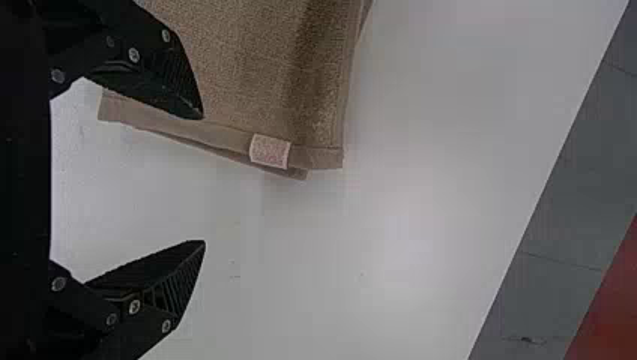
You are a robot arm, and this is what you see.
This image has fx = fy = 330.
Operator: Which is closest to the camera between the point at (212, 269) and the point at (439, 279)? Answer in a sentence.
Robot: Out of the point at (212, 269) and the point at (439, 279), closest to the camera is the point at (212, 269).
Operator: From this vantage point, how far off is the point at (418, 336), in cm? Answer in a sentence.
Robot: The estimated depth of the point at (418, 336) from the camera is 33.6 cm.
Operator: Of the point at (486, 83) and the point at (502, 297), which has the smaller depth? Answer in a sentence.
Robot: In the comparison between the point at (486, 83) and the point at (502, 297), the closer to the camera is the point at (486, 83).
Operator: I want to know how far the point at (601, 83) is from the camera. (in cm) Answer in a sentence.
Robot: In camera coordinates, the point at (601, 83) has a depth of 131.1 cm.
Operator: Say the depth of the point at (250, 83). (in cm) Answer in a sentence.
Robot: Along the camera's viewing axis, the point at (250, 83) is 23.9 cm out.
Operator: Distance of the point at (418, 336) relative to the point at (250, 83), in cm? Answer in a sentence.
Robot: The distance separating the point at (250, 83) and the point at (418, 336) is roughly 29.6 cm.
